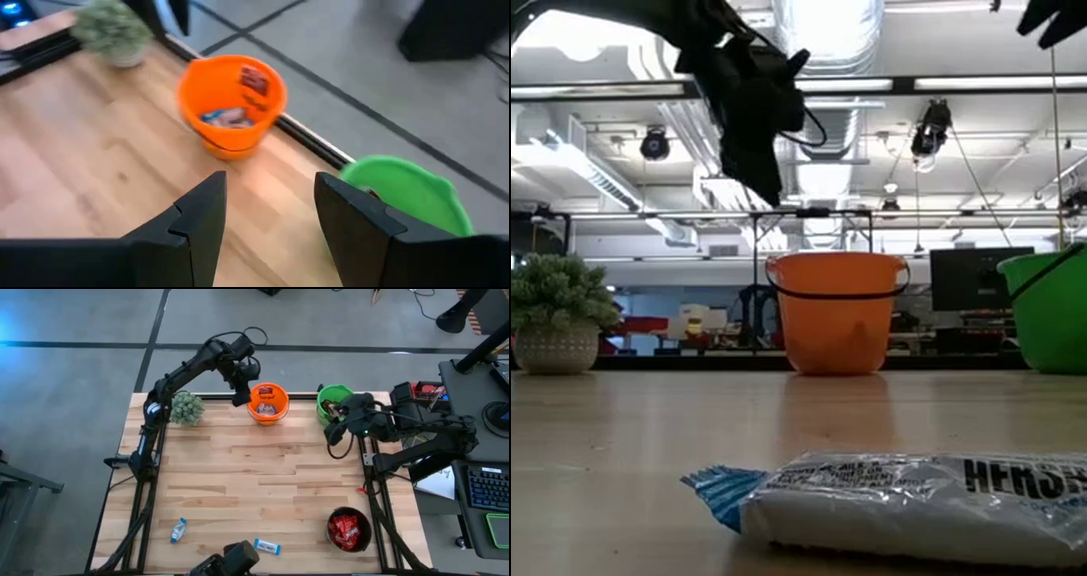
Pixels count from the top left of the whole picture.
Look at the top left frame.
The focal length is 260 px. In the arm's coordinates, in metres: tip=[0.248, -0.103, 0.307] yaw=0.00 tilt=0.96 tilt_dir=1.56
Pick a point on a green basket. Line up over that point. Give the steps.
Green basket: at (401, 195)
Where the gripper would land: (254, 280)
Error right in the picture: about 0.202 m
Error up in the picture: about 0.097 m
Picture right, in the arm's axes = (cos(yaw), sin(yaw)) = (cos(0.00), sin(0.00)) = (1.000, 0.000)
Picture up, in the arm's axes = (-sin(yaw), cos(yaw)) = (0.000, 1.000)
Move = error right * picture right + error up * picture up = 0.202 * (1.000, 0.000) + 0.097 * (0.000, 1.000) = (0.202, 0.097) m
Target = tip + move = (0.248, -0.103) + (0.202, 0.097) = (0.450, -0.006) m
Length of the move = sqrt(0.202^2 + 0.097^2) = 0.224 m
Already lined up (within 0.02 m)? 0.224 >= 0.02, so no
